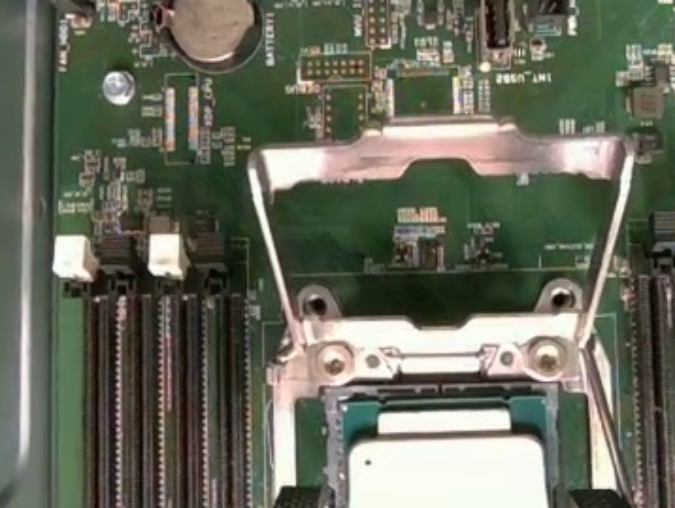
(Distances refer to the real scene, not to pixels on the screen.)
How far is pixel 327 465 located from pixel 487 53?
9.9 centimetres

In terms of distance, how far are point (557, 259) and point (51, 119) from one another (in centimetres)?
12.4

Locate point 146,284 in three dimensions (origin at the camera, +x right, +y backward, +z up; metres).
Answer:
(-0.043, -0.172, -0.007)

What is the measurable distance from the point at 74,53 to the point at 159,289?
6.1 cm

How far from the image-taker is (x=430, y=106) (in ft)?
0.559

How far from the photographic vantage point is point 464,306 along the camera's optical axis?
0.169 meters

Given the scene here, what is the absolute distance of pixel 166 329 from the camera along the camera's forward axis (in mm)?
173

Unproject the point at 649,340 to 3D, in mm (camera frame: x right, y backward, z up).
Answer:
(69, -162, -19)

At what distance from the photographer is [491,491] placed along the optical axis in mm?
160

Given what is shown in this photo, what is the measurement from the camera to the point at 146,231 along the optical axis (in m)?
0.178

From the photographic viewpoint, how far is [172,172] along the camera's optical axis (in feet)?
0.583

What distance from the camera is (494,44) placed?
160 millimetres

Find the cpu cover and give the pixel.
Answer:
[438,155]

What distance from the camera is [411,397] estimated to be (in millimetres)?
166
